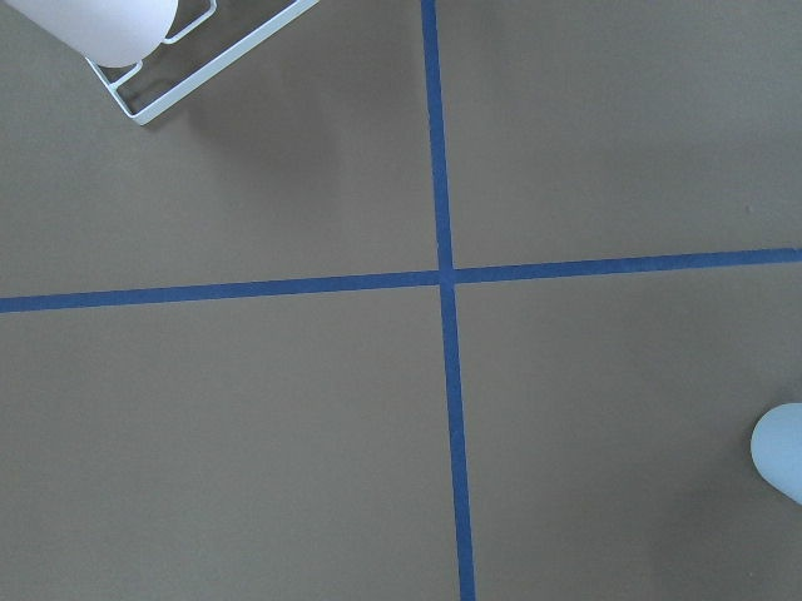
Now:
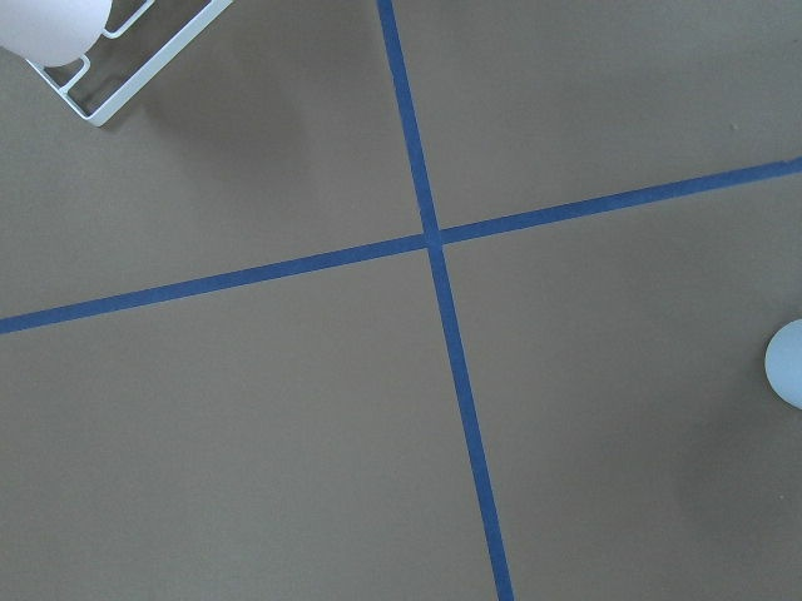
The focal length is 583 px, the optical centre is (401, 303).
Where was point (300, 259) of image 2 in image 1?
[315, 279]
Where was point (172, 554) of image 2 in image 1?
[150, 548]
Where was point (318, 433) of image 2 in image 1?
[310, 450]
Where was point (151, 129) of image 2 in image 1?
[190, 135]
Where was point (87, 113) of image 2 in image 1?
[132, 111]
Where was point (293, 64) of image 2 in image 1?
[336, 92]
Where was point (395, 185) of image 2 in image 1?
[417, 221]
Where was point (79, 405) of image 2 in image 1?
[82, 390]
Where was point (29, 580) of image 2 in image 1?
[7, 554]
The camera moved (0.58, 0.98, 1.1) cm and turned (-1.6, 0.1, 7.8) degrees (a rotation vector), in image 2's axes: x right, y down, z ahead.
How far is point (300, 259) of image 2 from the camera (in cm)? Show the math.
In image 1: (315, 279)
Lens distortion: small
With the camera's turn undone = (315, 279) rotated by (1.6, -0.1, -7.8) degrees = (310, 275)
Parallax in y = 275 - 259 = 16 px
Pixels from centre = 275 - 303 = -28 px
Depth = (focal length · move down - pixels from centre · move ahead) / parallax = (583 · 0.98 - (-28) · 1.1) / 16 = (571.34 - (-30.8)) / 16 = 602.14 / 16 = 37.6 cm
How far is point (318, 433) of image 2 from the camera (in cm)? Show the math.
In image 1: (310, 450)
Lens distortion: small
With the camera's turn undone = (310, 450) rotated by (1.6, -0.1, -7.8) degrees = (329, 444)
Parallax in x = 329 - 318 = 11 px
Pixels from centre = 329 - 401 = -72 px
Depth = (focal length · move right - pixels from centre · move ahead) / parallax = (583 · 0.58 - (-72) · 1.1) / 11 = (338.14 - (-79.2)) / 11 = 417.34 / 11 = 37.9 cm
